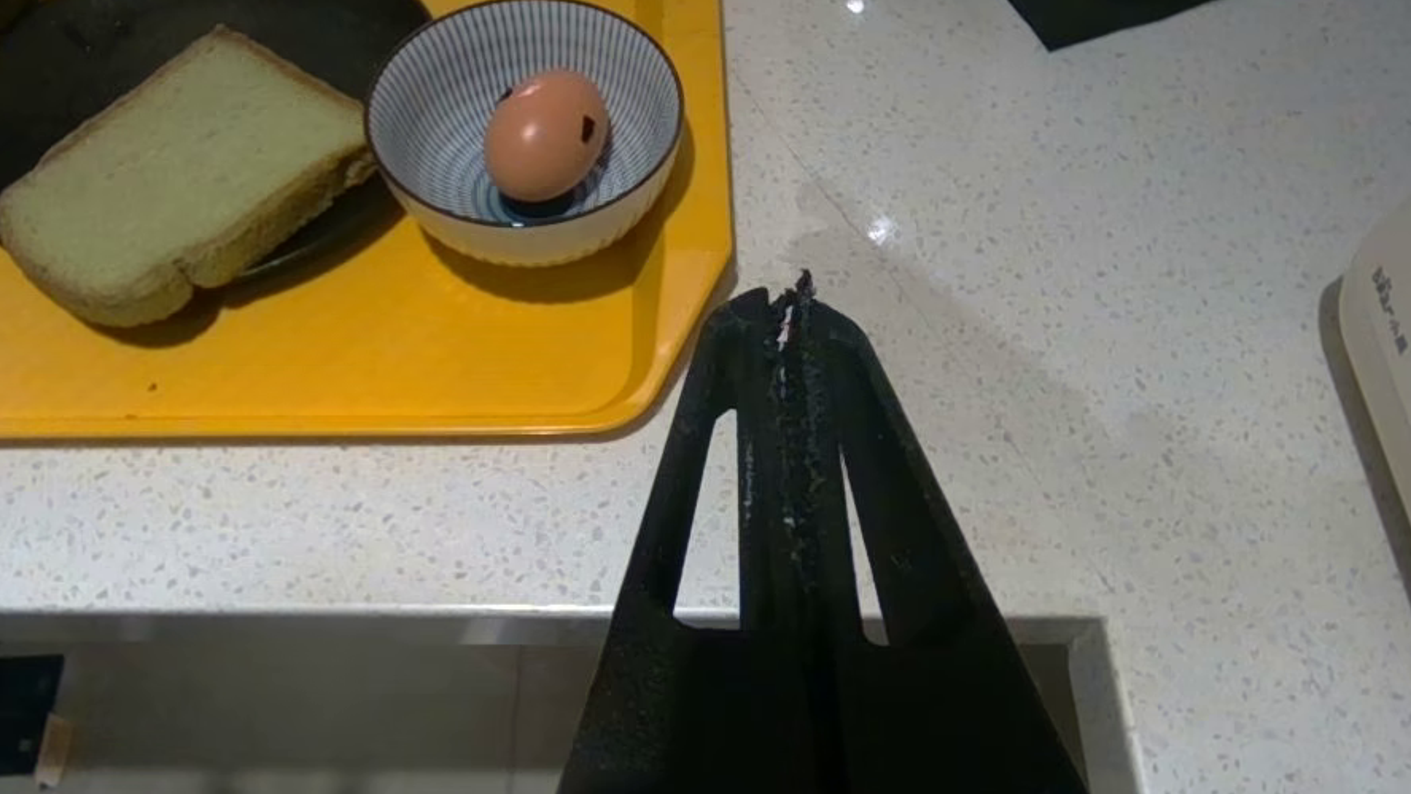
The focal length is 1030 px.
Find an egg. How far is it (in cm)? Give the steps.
Position in the image: (551, 120)
Edges: (486, 166), (605, 106)
Span in the image = √((605 − 486)² + (166 − 106)²) = 133 px
Actual span ≈ 5.0 cm
Distance from the camera = focal length × actual span / span in the image = 1030 × 5.0 / 133 = 38.7 cm
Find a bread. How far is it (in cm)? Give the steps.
Position in the image: (218, 156)
Edges: (41, 288), (317, 81)
Span in the image = √((317 − 41)² + (288 − 81)²) = 345 px
Actual span ≈ 13.0 cm
Distance from the camera = focal length × actual span / span in the image = 1030 × 13.0 / 345 = 38.8 cm
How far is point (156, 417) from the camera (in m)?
0.37
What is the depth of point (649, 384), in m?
0.36
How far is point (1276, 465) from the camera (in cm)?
36.4
